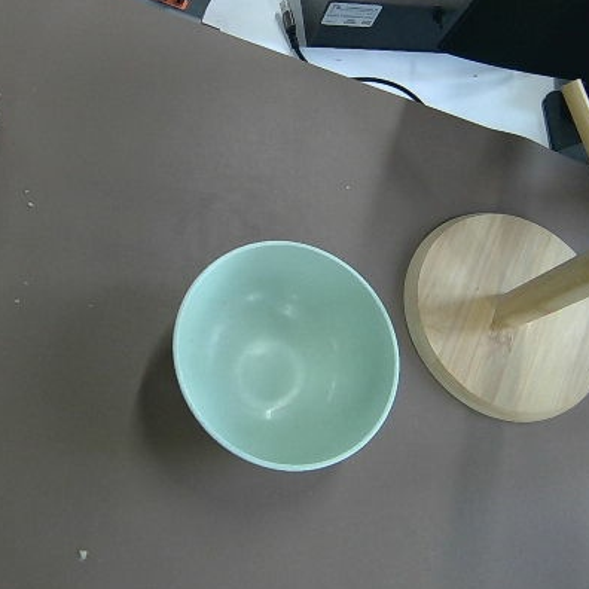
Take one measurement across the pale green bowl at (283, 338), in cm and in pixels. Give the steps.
Real size ~ 13.3 cm
Edges: (202, 273), (368, 439)
Size in pixels = sqrt((368 - 202)**2 + (439 - 273)**2) = 235 px
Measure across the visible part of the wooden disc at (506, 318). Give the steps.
Real size ~ 14.8 cm
Edges: (447, 223), (563, 410)
Size in pixels = sqrt((563 - 447)**2 + (410 - 223)**2) = 220 px
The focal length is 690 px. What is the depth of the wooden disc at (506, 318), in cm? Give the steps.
Depth = focal length * real size / size in pixels = 690 * 14.8 / 220 = 46.4 cm
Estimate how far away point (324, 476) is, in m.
0.43
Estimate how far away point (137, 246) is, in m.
0.47
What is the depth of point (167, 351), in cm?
44.4
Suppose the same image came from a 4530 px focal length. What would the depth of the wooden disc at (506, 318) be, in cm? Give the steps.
Depth = focal length * real size / size in pixels = 4530 * 14.8 / 220 = 304.7 cm
